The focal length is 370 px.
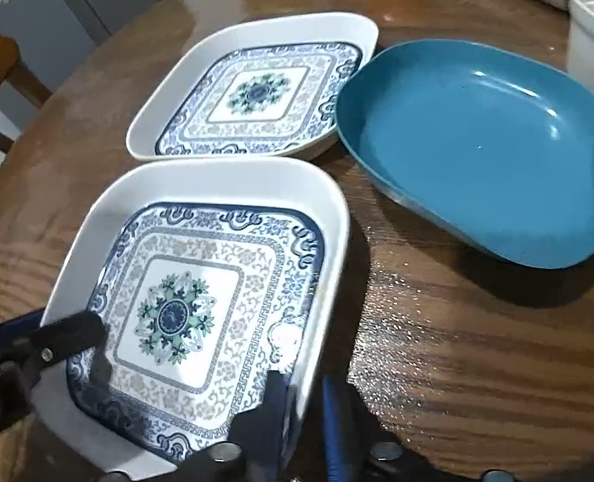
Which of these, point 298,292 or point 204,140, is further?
point 204,140

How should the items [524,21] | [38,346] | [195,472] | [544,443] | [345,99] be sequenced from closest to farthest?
[195,472], [544,443], [38,346], [345,99], [524,21]

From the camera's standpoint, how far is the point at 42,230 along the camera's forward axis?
0.773 feet

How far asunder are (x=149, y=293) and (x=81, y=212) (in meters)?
0.109

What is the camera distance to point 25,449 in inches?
5.64

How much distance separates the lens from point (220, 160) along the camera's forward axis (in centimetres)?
17.4

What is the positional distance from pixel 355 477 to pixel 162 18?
1.757 ft

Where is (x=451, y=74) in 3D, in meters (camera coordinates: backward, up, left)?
(-0.180, 0.097, -0.086)

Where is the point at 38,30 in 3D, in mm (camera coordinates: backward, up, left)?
(-856, 744, 856)

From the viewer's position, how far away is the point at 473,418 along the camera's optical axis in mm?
105

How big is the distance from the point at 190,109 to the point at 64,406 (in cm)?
20.5

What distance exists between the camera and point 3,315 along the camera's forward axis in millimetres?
205

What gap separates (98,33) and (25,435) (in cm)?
121.0

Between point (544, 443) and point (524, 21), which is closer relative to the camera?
point (544, 443)

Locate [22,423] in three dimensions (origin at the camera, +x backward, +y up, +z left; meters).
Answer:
(-0.152, -0.102, 0.166)

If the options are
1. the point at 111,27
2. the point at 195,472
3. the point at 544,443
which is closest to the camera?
the point at 195,472

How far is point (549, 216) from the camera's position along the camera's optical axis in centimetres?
12.9

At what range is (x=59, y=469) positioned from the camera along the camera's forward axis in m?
0.132

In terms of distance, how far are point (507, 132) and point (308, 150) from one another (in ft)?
0.331

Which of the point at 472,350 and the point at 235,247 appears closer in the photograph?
the point at 472,350

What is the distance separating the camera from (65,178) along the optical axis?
261 mm

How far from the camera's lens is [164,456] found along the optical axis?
12.6cm

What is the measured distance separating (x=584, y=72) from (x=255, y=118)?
0.199m
